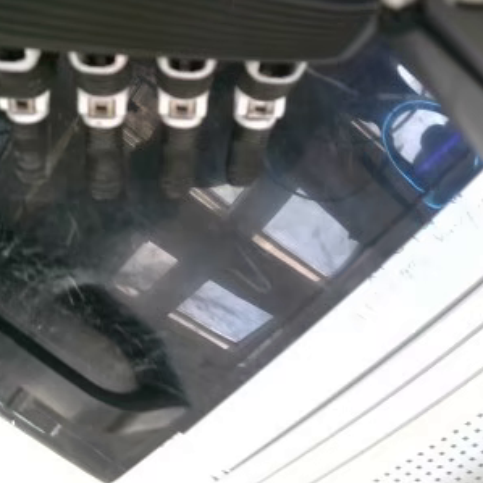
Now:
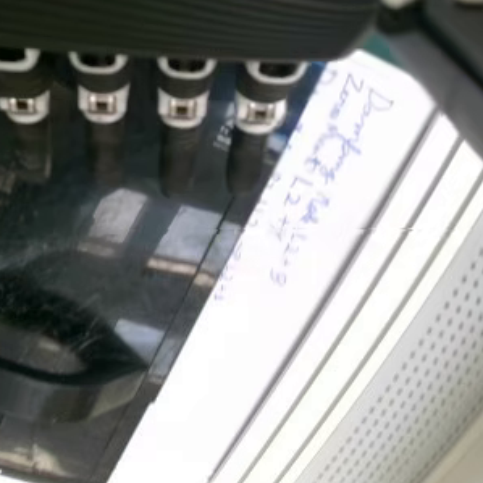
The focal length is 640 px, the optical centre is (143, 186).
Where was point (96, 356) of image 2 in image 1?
[147, 380]
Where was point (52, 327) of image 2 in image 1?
[117, 344]
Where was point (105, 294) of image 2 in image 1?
[171, 334]
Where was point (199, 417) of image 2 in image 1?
[237, 416]
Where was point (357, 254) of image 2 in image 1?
[437, 323]
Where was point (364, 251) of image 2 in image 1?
[444, 322]
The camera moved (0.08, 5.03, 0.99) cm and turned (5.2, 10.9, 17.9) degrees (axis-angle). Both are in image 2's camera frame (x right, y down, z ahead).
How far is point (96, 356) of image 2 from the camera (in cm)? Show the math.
In image 1: (147, 380)
Lens distortion: too large to triangulate
Estimated depth: about 29.4 cm
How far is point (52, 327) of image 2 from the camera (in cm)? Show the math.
In image 1: (117, 344)
Lens distortion: small
Without the rotation = (117, 344) rotated by (-5.2, -10.9, -17.9) degrees = (54, 430)
Disparity in y = 430 - 327 = 103 px
Pixels from centre = 430 - 186 = 244 px
Depth = (focal length * move down - pixels from centre * move ahead) / disparity = (640 * 5.03 - 244 * 0.99) / 103 = (3219.2 - 241.56) / 103 = 2977.64 / 103 = 28.9 cm
